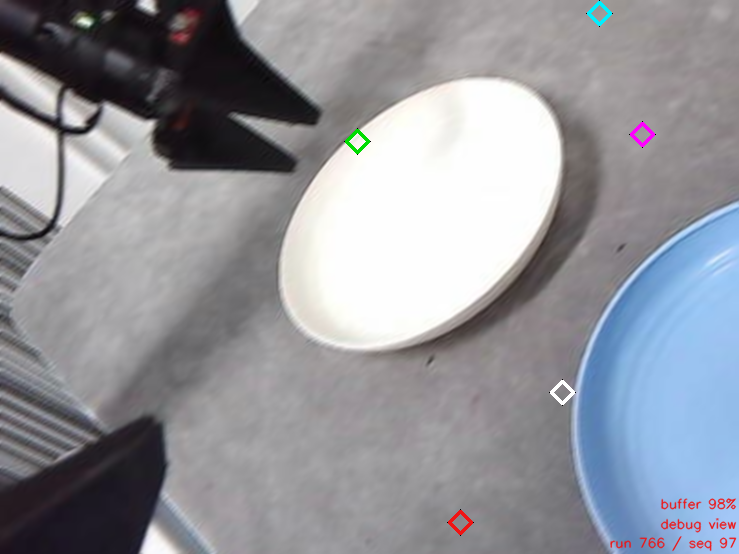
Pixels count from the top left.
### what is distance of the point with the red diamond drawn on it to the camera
15.4 inches

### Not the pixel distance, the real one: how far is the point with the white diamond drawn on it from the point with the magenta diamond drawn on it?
6.3 inches

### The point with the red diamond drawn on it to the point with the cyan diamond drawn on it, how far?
13.3 inches

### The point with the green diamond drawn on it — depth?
22.4 inches

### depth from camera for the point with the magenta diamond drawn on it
17.7 inches

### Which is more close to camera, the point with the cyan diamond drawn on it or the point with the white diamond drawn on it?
the point with the white diamond drawn on it

